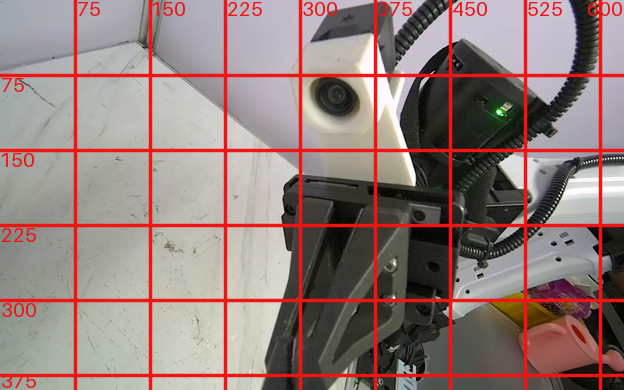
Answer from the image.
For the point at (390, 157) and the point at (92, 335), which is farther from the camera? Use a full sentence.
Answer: Between the point at (390, 157) and the point at (92, 335), the greater distance from the camera belongs to the point at (92, 335).
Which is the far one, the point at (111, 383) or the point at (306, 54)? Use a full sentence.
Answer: Looking at the point at (111, 383) and the point at (306, 54), the one further back is the point at (111, 383).
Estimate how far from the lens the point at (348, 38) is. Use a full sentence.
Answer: Relative to the camera, the point at (348, 38) sits at a depth of 11.5 cm.
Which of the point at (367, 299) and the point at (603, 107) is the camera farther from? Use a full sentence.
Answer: Of the point at (367, 299) and the point at (603, 107), the one sitting further away is the point at (603, 107).
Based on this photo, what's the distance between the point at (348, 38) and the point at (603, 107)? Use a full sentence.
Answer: Measured point to point, the point at (348, 38) and the point at (603, 107) are 69.7 cm apart.
